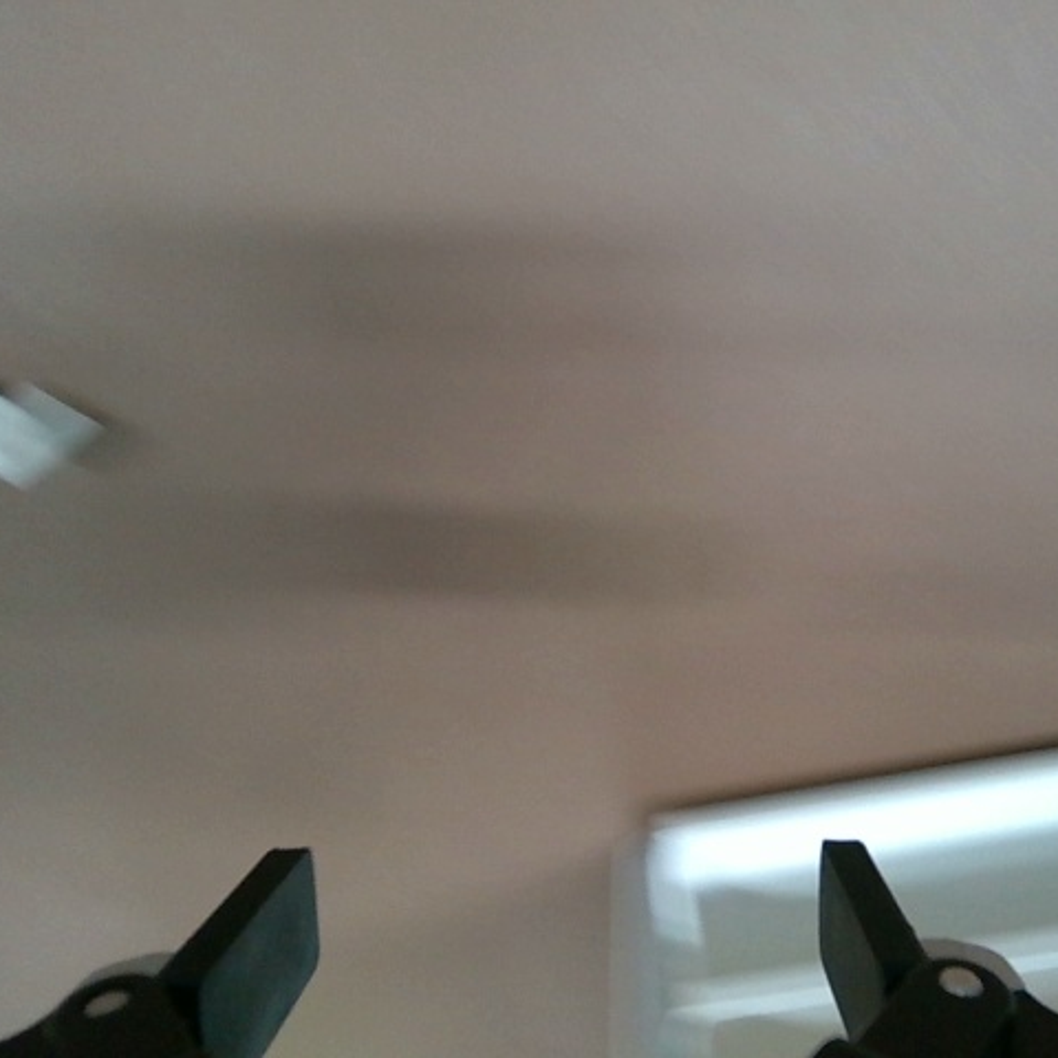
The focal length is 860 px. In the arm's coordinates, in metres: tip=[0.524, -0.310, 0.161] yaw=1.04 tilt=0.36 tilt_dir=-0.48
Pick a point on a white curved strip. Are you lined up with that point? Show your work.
White curved strip: at (5, 428)
Where the gripper would land: (587, 509)
Error right in the image ≈ -0.199 m
Error up in the image ≈ 0.040 m
Image right, in the arm's axes = (cos(yaw), sin(yaw)) = (cos(1.04), sin(1.04)) = (0.506, 0.862)
Image up, in the arm's axes = (-sin(yaw), cos(yaw)) = (-0.862, 0.506)
Move = error right · image right + error up · image up = -0.199 · (0.506, 0.862) + 0.040 · (-0.862, 0.506) = (-0.135, -0.151) m
Target = tip + move = (0.524, -0.310) + (-0.135, -0.151) = (0.389, -0.461) m
Length of the move = √((-0.135)² + (-0.151)²) = 0.203 m
Lined up (within 0.02 m)? 0.203 ≥ 0.02, so no
